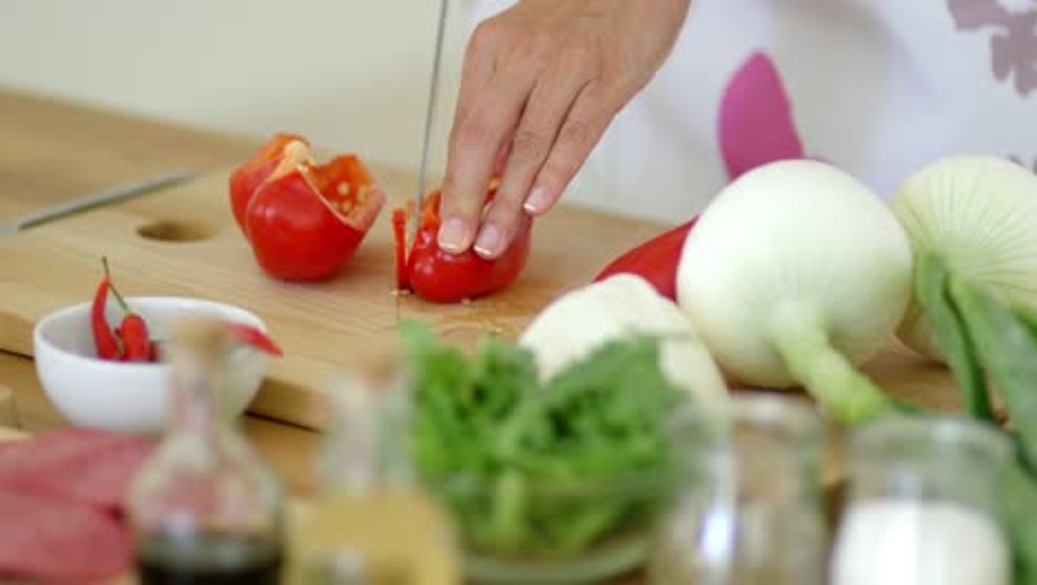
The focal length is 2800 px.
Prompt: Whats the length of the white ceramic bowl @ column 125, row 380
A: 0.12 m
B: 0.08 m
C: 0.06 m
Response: A

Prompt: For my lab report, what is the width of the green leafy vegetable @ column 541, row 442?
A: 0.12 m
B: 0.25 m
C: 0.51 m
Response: A

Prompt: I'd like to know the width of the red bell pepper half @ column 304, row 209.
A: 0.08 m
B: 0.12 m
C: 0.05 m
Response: A

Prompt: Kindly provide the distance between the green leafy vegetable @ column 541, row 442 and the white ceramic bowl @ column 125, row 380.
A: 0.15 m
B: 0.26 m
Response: B

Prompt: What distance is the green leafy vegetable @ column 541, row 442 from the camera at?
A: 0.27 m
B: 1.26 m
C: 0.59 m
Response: B

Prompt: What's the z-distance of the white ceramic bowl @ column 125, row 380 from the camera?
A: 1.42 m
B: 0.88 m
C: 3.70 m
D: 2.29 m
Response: A

